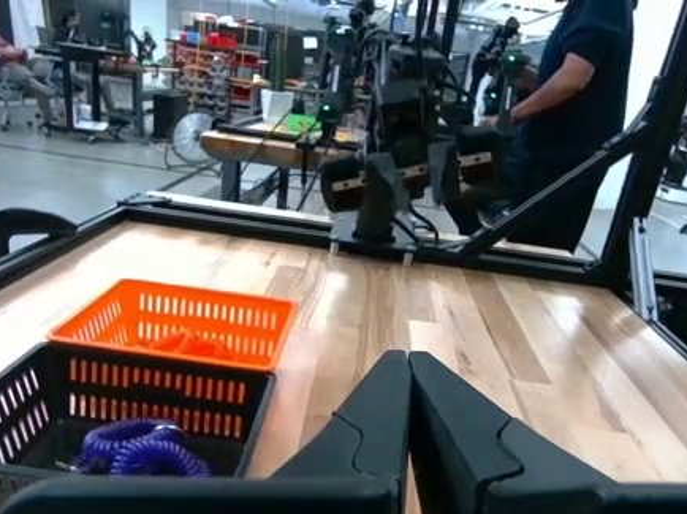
Suppose a fan blew on the black basket located at <10, 434> from the side that faces the centre of the picture. Which way would it get pushed, left or right?
[a] right [b] left
-> b
In an upside-down mirrored copy of this picture, flipped only top to bottom, which half holds the purple coil located at <148, 457>: right or left?
[a] left [b] right
-> a
